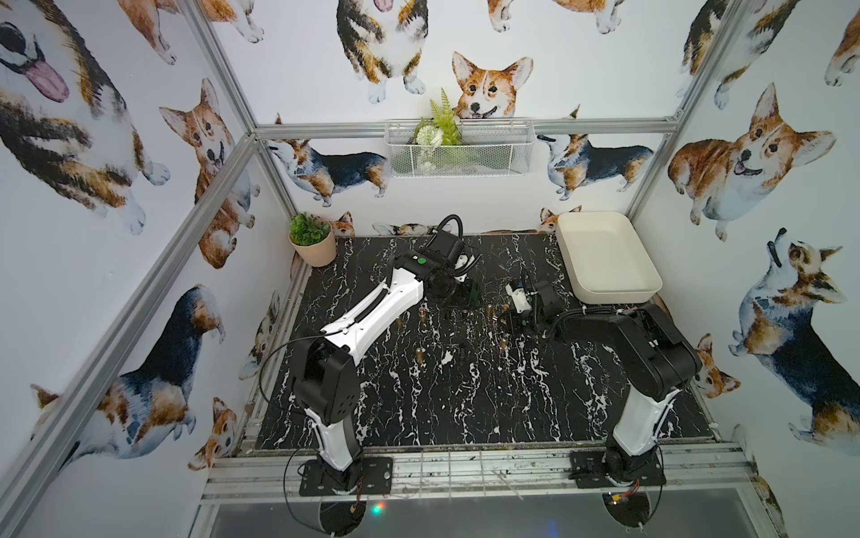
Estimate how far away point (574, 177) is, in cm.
110.1
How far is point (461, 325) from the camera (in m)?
1.001
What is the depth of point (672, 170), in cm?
101.7
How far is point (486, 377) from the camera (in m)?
0.904
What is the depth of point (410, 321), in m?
1.013
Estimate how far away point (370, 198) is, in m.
1.146
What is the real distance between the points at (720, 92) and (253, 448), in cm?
143.6
